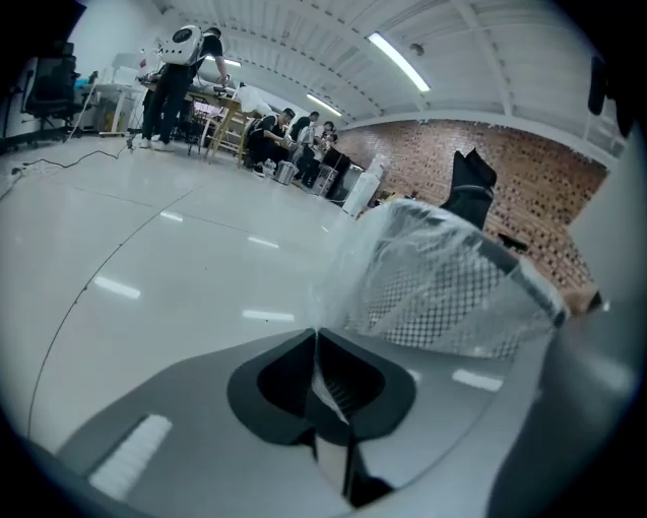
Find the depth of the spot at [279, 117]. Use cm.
175.7 centimetres
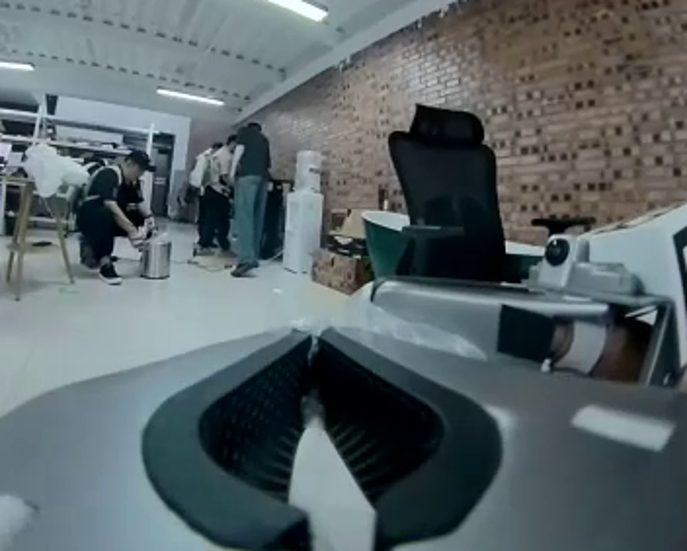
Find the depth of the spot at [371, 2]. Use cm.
221.1 centimetres
